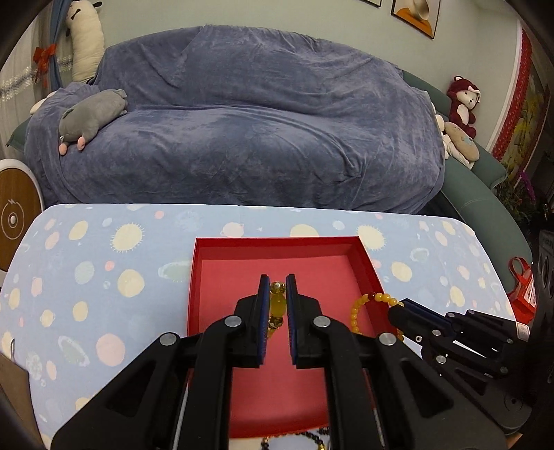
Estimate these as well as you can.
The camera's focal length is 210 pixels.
What's the range from the camera to the blue-covered sofa seen at (242, 132)?
~29.4 inches
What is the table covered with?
A light blue cloth with pale spots
Measure the blue cloth seen at (104, 277) to the open red box seen at (277, 242), straight line.
~11.0 inches
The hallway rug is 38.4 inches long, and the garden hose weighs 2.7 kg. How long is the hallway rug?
The hallway rug is 38.4 inches long.
Compute the depth of the open red box seen at (277, 242) in camera coordinates.
~11.7 inches
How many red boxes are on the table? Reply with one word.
One
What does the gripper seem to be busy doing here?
It seems to be handling strings of beads at the red box.
